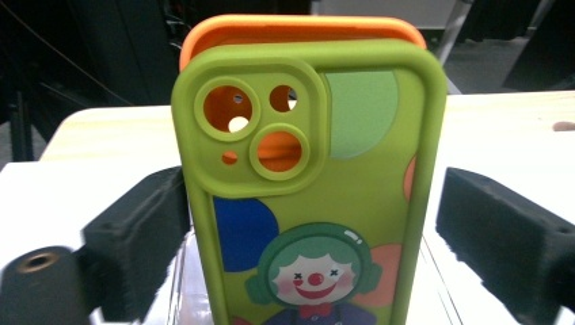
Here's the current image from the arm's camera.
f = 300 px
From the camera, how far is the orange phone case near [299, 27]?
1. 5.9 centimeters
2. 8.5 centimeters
2
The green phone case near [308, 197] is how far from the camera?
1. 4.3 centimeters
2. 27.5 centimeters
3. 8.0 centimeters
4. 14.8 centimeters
3
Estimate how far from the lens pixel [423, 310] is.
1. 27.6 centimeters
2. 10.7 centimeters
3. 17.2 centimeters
3
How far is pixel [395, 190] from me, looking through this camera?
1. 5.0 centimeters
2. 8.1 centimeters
2
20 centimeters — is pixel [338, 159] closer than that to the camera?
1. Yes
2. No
1
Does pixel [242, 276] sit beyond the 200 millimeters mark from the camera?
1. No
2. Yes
1
